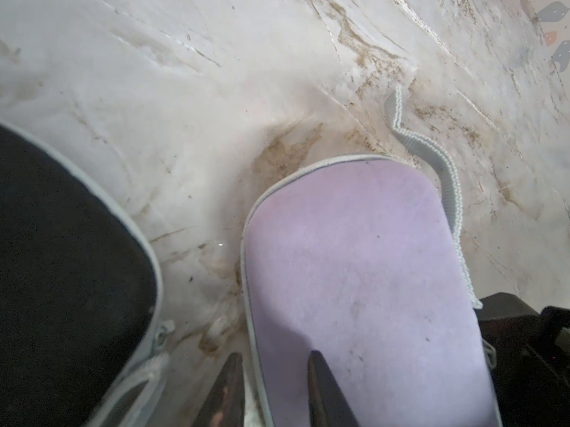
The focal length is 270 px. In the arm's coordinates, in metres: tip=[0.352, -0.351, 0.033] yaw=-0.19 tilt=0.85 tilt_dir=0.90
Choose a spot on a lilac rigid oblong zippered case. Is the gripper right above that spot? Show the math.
Lilac rigid oblong zippered case: at (355, 276)
Where the gripper would land: (278, 365)
Offset right in the image ≈ 0.022 m
Offset up in the image ≈ 0.029 m
Image right, in the arm's axes = (cos(yaw), sin(yaw)) = (cos(-0.19), sin(-0.19)) = (0.982, -0.189)
Image up, in the arm's axes = (-sin(yaw), cos(yaw)) = (0.189, 0.982)
Move = offset right × image right + offset up × image up = 0.022 × (0.982, -0.189) + 0.029 × (0.189, 0.982) = (0.027, 0.024) m
Target = tip + move = (0.352, -0.351) + (0.027, 0.024) = (0.379, -0.327) m
Distance to move = √(0.027² + 0.024²) = 0.036 m
Lined up (within 0.02 m)? 0.036 ≥ 0.02, so no
